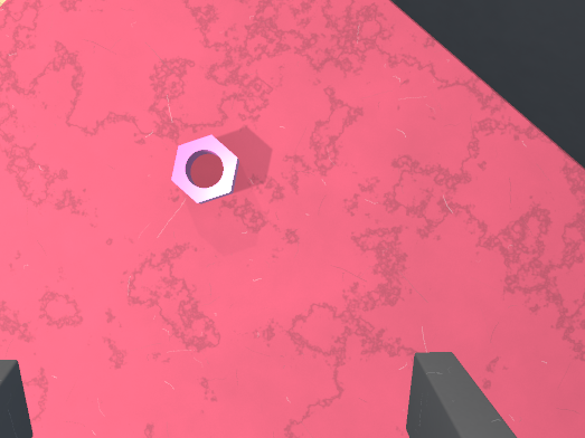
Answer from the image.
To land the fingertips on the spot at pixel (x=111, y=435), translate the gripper 8.5 centimeters left, 18.1 centimeters down and 17.1 centimeters forward.
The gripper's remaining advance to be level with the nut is 21.5 centimeters.
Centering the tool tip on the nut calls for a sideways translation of 3.1 centimeters left.
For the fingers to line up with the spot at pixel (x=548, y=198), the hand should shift 20.4 centimeters right.
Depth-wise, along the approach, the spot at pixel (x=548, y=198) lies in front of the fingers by 21.1 centimeters.
